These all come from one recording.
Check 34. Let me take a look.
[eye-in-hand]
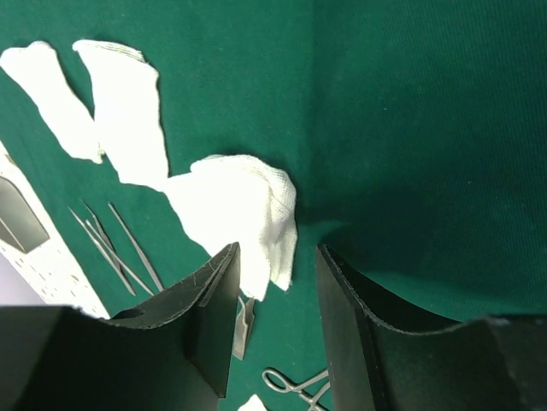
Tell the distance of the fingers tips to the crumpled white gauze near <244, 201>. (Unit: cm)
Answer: Around 2.7 centimetres
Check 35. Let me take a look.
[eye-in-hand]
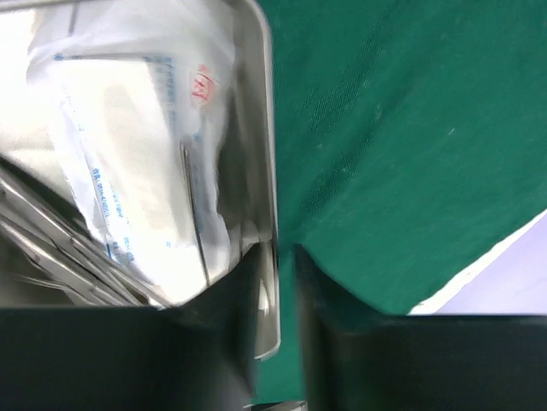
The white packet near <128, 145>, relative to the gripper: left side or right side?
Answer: Left
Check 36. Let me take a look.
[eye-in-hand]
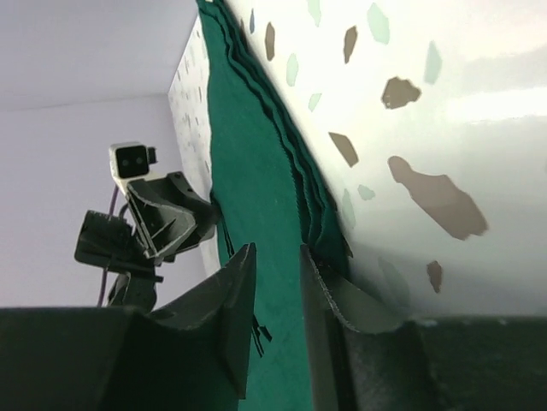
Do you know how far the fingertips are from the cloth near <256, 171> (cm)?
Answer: Around 6.4 centimetres
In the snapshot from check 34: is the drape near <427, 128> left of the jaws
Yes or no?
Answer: No
